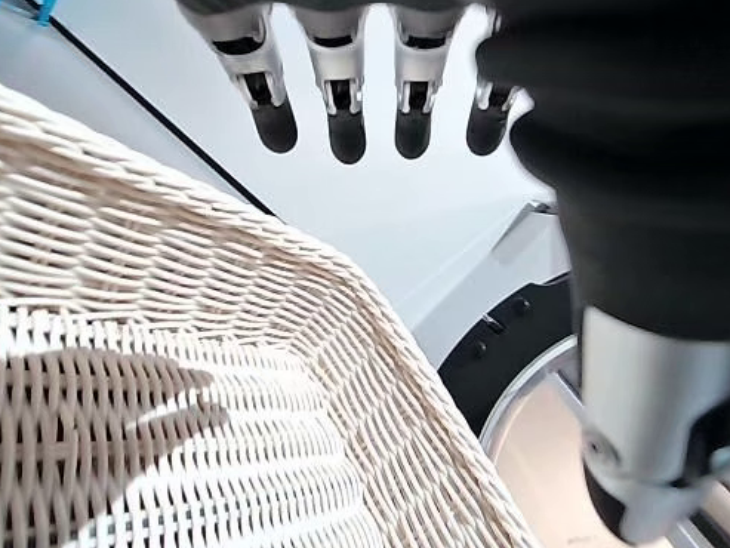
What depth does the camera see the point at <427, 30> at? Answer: 13.9 centimeters
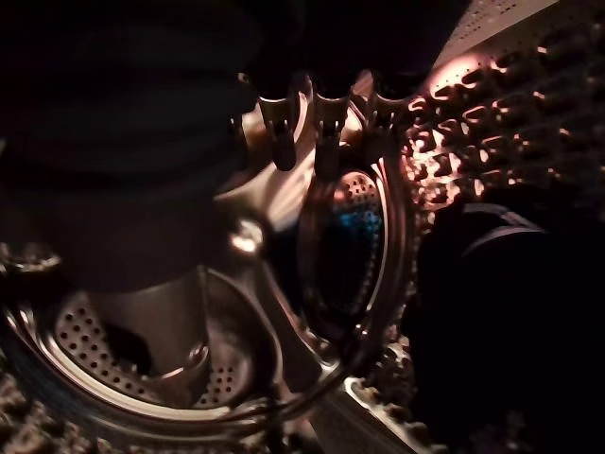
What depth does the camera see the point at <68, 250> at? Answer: 8.6 centimeters
